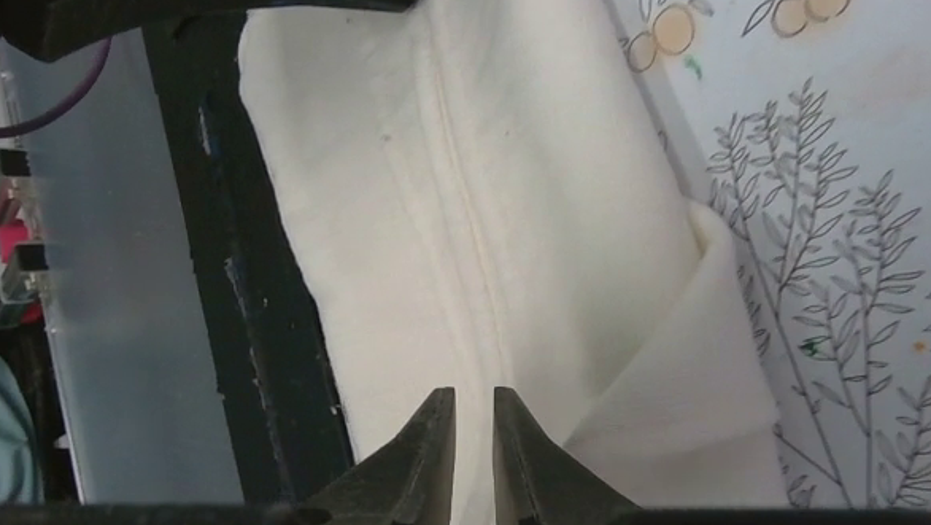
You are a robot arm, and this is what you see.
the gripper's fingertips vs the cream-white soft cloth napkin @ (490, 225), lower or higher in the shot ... lower
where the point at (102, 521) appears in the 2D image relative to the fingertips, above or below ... below
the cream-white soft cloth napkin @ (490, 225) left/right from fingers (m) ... right 0.005
